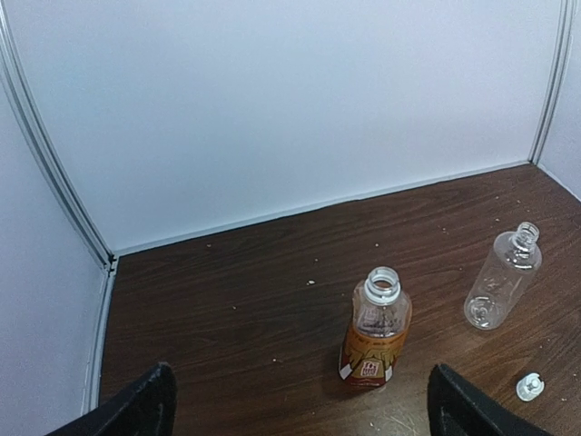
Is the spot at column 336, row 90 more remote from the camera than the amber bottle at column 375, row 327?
yes
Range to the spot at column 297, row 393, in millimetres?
344 mm
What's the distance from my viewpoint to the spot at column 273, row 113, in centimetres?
50.5 cm
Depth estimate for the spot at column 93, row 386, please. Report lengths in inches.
13.9 in
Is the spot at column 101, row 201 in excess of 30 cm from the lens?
yes
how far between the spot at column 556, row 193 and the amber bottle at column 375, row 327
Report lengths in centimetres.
71.8 cm
